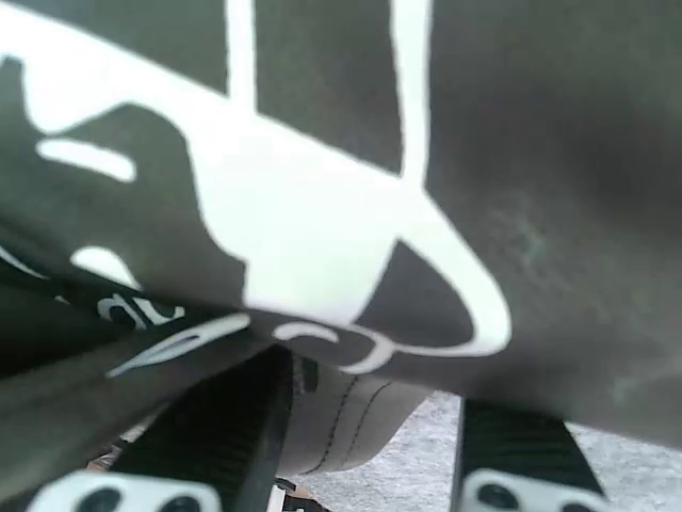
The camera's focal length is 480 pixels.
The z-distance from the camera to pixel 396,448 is 18.6 centimeters.
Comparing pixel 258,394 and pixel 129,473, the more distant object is pixel 258,394.
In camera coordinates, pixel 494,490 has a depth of 7.5 centimeters.
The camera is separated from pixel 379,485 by 22.5 centimeters.
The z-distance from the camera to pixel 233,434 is 8.9 centimeters.
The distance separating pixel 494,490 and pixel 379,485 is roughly 16.5 centimeters.
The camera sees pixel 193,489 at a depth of 7.3 centimeters.
